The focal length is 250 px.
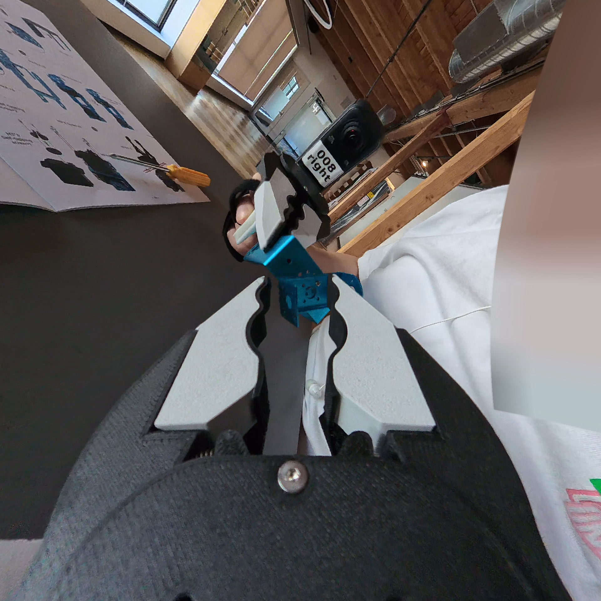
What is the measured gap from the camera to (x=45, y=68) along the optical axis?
25.3 cm

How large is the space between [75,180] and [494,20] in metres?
3.122

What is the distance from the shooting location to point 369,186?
416.2 centimetres

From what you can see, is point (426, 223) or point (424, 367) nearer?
point (424, 367)

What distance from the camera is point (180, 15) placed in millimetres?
4065

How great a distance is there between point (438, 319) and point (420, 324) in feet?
0.055

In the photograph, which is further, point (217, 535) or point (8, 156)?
point (8, 156)

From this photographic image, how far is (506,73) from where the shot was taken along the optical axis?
8.213 ft

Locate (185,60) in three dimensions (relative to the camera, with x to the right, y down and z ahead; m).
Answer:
(-1.949, -4.060, 4.261)

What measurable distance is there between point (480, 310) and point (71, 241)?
318mm

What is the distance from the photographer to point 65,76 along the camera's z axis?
271mm

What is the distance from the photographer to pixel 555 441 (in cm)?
14.9

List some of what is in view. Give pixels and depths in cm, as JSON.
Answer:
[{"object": "smaller perforated bracket", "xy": [304, 297], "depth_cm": 14.6}, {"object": "orange-handled screwdriver", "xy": [185, 175], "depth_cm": 32.2}]

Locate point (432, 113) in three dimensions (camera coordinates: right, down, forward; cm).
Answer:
(212.0, -301.7, 406.1)

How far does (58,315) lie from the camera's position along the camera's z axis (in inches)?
5.43

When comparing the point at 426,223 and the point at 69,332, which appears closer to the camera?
the point at 69,332

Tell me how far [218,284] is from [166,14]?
6.405m

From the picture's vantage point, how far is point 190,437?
0.200ft
